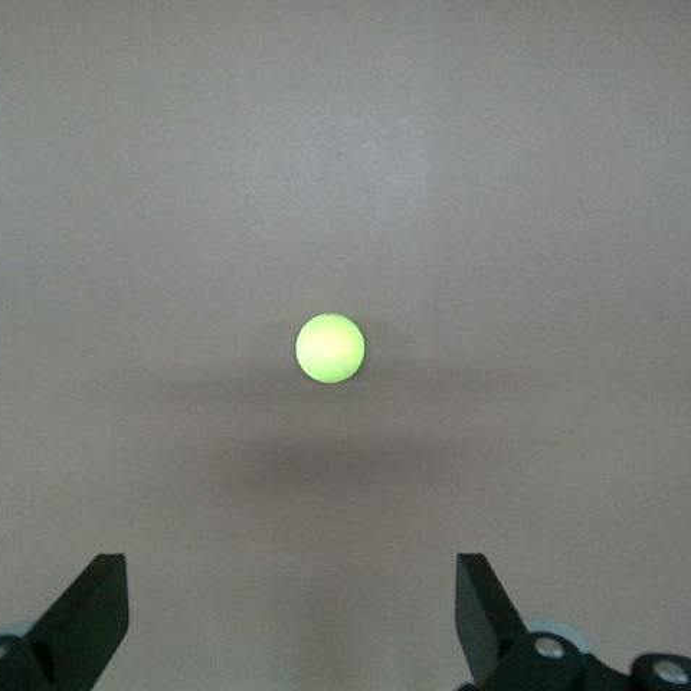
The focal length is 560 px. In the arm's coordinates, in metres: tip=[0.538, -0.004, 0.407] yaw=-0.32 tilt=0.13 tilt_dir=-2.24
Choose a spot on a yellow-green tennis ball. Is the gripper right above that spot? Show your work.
Yellow-green tennis ball: at (328, 344)
Going straight down, the gripper lands at: (333, 339)
Gap right in the image ≈ -0.004 m
Gap up in the image ≈ -0.006 m
Image right, in the arm's axes = (cos(yaw), sin(yaw)) = (cos(-0.32), sin(-0.32)) = (0.949, -0.315)
Image up, in the arm's axes = (-sin(yaw), cos(yaw)) = (0.315, 0.949)
Move = gap right · image right + gap up · image up = -0.004 · (0.949, -0.315) + (-0.006) · (0.315, 0.949) = (-0.006, -0.004) m
Goal = tip + move = (0.538, -0.004) + (-0.006, -0.004) = (0.532, -0.008) m
Length of the move = √((-0.006)² + (-0.004)²) = 0.007 m
Lined up (within 0.02 m)? 0.007 < 0.02, so yes
